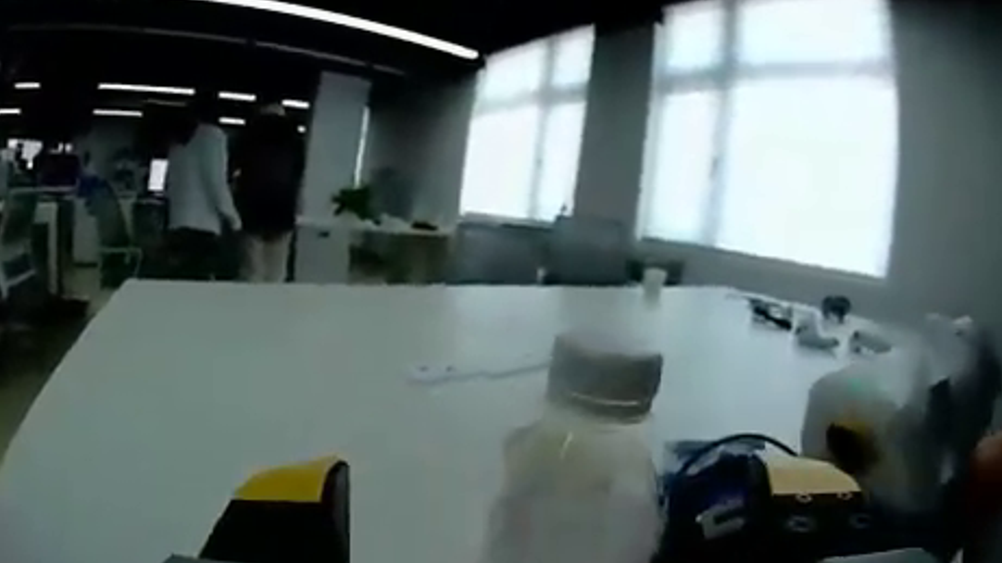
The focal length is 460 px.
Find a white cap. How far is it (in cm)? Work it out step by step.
Location: (605, 377)
Endpoints: (550, 366), (656, 387)
Apparent size = √((656 − 550)² + (387 − 366)²) = 108 px
Real size ≈ 3.0 cm
Depth = focal length × real size / apparent size = 460 × 3.0 / 108 = 12.8 cm
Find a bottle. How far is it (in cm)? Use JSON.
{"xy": [577, 511], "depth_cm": 11.7}
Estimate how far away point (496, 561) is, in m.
0.124
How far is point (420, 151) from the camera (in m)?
5.089
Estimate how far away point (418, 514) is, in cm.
28.1
